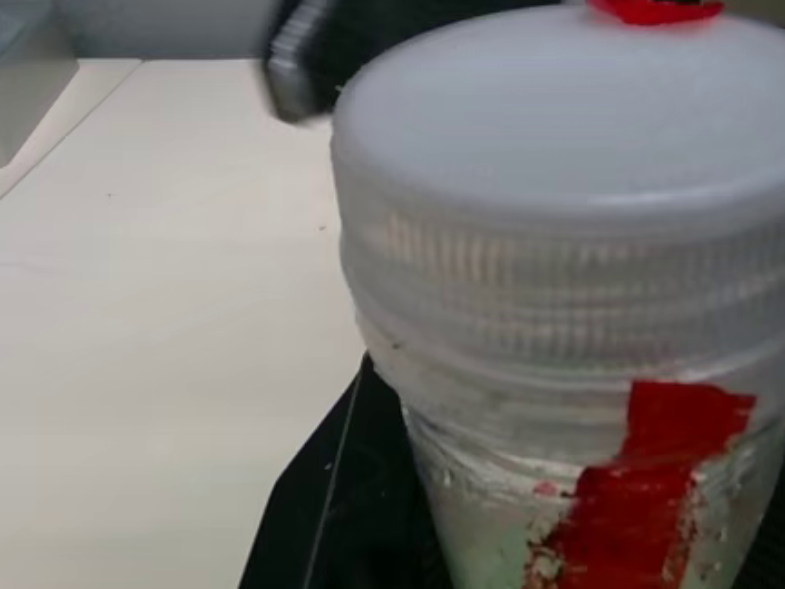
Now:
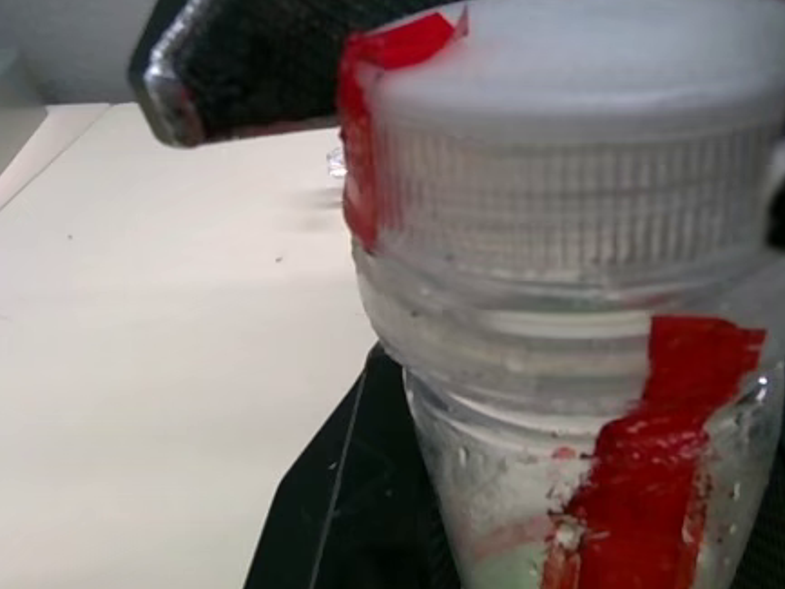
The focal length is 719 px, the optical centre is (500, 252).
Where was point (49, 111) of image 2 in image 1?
[81, 64]
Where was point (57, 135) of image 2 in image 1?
[91, 87]
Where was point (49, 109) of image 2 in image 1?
[81, 62]
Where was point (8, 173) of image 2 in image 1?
[43, 125]
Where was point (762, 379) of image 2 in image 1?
on the gripper
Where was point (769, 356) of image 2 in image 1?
on the gripper
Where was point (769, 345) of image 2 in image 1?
on the gripper
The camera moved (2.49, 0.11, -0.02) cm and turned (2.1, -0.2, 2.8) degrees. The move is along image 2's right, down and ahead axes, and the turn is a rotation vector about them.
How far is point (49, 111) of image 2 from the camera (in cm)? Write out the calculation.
In image 1: (81, 64)
Lens distortion: small
With the camera's turn undone = (81, 64) rotated by (-2.1, 0.2, -2.8) degrees = (80, 113)
Disparity in x = 80 - 49 = 31 px
Pixels from centre = 80 - 500 = -420 px
Depth = (focal length * move right - pixels from centre * move ahead) / disparity = (719 * 2.49 - (-420) * (-0.02)) / 31 = (1790.31 - 8.4) / 31 = 1781.91 / 31 = 57.5 cm
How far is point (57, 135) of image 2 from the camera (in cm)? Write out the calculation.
In image 1: (91, 87)
Lens distortion: too large to triangulate
Depth: about 53.5 cm
